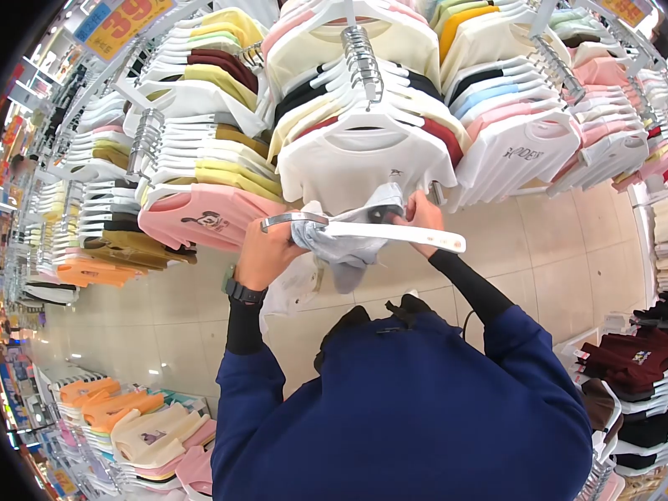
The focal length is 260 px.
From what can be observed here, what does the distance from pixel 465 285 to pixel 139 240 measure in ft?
3.524

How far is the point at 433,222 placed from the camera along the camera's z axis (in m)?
0.417

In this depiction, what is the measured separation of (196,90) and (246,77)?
0.205 metres

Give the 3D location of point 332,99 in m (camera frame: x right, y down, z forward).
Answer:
(-0.010, -0.333, 0.494)

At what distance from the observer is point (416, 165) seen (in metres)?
0.620

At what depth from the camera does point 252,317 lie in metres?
0.359

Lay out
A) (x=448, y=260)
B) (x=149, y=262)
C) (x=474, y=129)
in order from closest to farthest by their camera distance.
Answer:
(x=448, y=260), (x=474, y=129), (x=149, y=262)

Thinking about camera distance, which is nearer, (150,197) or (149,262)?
(150,197)

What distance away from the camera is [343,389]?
11.58 inches

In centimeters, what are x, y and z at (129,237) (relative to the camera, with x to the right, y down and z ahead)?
(-76.0, -5.5, 72.1)

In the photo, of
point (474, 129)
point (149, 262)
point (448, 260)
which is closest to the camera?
point (448, 260)

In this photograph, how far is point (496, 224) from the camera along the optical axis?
1572 millimetres

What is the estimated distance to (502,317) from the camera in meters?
0.369

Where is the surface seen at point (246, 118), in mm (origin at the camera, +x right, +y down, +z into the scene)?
(-260, -378, 637)

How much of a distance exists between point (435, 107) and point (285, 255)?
19.12 inches

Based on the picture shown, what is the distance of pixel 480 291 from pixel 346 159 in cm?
41.7

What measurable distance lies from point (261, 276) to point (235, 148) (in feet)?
1.577

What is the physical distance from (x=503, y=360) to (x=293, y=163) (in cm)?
57.3

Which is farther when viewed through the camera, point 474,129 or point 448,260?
point 474,129

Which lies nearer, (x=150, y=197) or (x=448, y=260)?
(x=448, y=260)

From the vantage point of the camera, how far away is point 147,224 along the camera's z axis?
25.88 inches

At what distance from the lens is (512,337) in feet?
1.082

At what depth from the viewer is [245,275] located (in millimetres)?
321
